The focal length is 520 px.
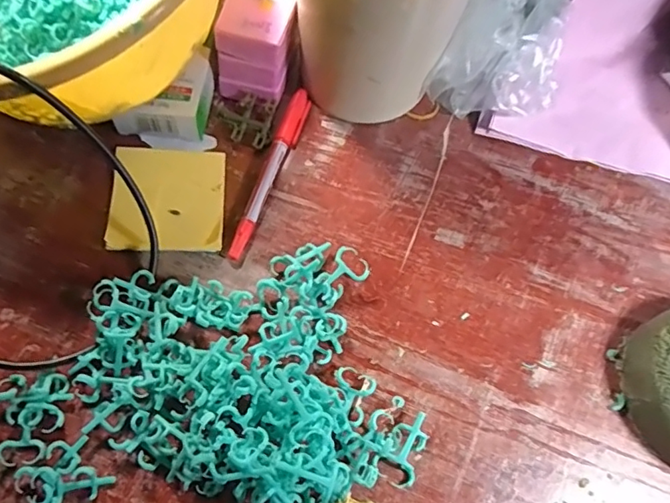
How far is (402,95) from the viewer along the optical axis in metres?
0.384

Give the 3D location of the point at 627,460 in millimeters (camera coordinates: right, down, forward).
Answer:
(168, 122, 308)

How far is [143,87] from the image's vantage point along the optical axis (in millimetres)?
318

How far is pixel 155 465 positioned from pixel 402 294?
18.2 centimetres

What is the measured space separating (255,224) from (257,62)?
0.107 meters

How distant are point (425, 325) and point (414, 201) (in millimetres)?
90

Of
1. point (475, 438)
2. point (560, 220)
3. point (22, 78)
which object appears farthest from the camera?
point (560, 220)

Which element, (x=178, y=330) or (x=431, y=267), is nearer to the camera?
(x=178, y=330)

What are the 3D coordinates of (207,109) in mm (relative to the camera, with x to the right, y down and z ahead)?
(-93, -99, 376)

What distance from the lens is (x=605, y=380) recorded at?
328mm

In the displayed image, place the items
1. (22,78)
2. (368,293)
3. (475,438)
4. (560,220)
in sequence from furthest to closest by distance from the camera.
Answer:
(560,220) > (368,293) > (475,438) > (22,78)

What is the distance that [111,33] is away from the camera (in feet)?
0.852

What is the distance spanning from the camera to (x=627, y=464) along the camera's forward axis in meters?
0.307

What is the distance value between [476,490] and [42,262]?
29.8cm

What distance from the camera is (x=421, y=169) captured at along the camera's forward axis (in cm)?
38.3

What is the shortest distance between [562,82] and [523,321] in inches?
7.33

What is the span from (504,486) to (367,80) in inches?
10.22

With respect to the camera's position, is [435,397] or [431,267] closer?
[435,397]

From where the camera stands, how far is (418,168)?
383 mm

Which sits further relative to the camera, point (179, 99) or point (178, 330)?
point (179, 99)

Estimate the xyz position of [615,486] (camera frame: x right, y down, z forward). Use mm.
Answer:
(157, 134, 299)

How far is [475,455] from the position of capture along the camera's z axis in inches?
11.71

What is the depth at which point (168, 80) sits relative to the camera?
1.085ft
